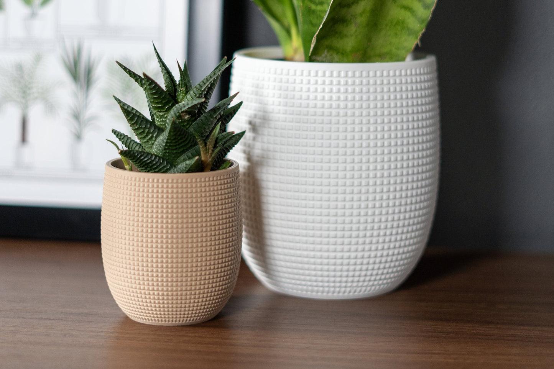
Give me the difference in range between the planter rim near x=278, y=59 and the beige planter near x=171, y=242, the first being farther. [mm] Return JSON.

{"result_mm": 120}

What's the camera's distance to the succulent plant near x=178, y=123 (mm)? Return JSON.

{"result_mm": 497}

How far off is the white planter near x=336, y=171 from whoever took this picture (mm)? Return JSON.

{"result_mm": 538}

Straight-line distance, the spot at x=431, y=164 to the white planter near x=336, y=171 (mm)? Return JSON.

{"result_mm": 68}

